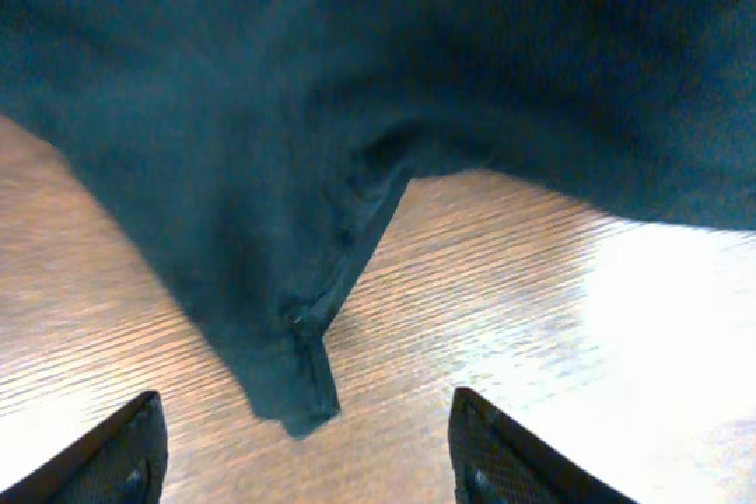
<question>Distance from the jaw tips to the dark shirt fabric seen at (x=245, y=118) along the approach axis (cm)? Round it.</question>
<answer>7cm.</answer>
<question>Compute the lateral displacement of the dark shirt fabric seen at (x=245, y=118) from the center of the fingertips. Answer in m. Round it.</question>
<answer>Left: 0.02m.</answer>
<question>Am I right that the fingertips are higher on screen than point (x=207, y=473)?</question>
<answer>Yes.</answer>
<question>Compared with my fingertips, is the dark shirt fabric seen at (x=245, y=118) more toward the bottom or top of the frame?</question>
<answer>Top.</answer>
